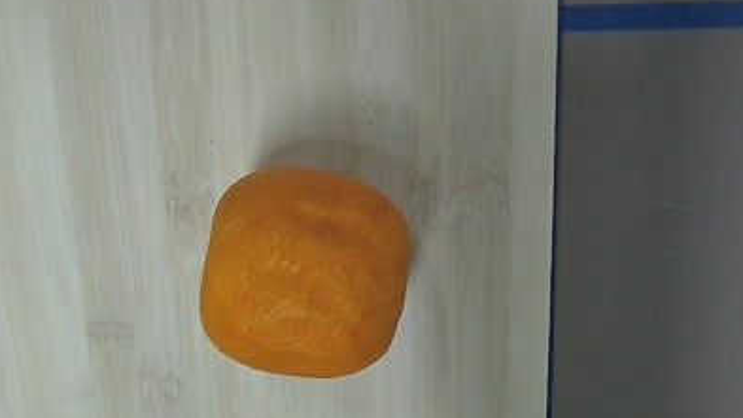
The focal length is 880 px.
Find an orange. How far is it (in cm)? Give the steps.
Position in the image: (309, 250)
Opposite edges: (288, 373), (323, 170)
Size in the image = √((323 − 288)² + (373 − 170)²) = 206 px
Real size ≈ 7.0 cm
Depth = focal length × real size ÷ size in the image = 880 × 7.0 ÷ 206 = 29.9 cm
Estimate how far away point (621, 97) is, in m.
0.34
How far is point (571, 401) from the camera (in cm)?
37.6
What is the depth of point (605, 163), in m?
0.34
